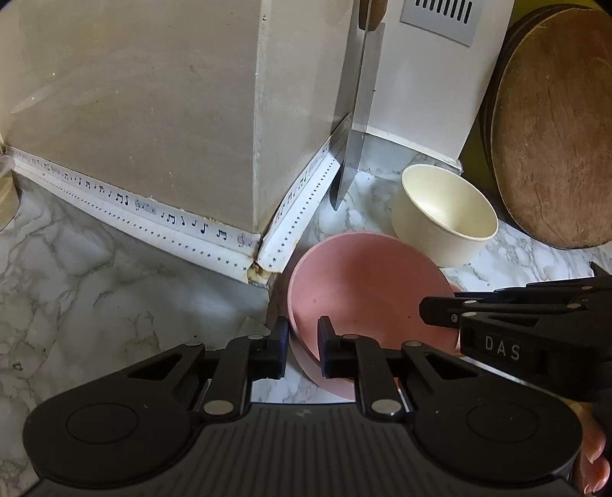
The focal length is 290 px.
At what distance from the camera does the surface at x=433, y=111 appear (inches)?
11.0
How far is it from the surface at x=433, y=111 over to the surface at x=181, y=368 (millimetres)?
344
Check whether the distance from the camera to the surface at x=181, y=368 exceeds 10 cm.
No
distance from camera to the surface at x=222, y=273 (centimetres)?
17.0
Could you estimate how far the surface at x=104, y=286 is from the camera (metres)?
0.208
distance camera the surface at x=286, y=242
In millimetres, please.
189
